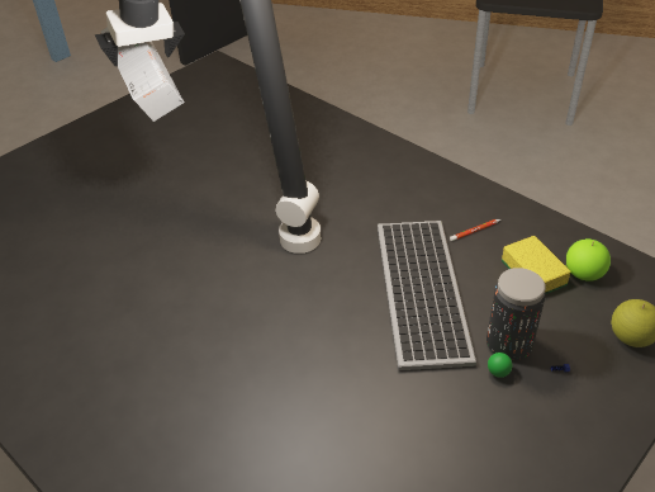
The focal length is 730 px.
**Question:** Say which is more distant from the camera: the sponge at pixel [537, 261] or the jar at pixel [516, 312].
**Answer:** sponge

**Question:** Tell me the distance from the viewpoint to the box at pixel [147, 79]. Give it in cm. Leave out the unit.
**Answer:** 124

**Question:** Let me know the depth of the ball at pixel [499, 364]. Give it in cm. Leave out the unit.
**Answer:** 117

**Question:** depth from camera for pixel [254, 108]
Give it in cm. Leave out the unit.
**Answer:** 181

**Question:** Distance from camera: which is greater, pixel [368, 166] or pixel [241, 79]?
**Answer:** pixel [241, 79]

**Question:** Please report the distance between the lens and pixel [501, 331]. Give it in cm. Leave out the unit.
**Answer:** 118

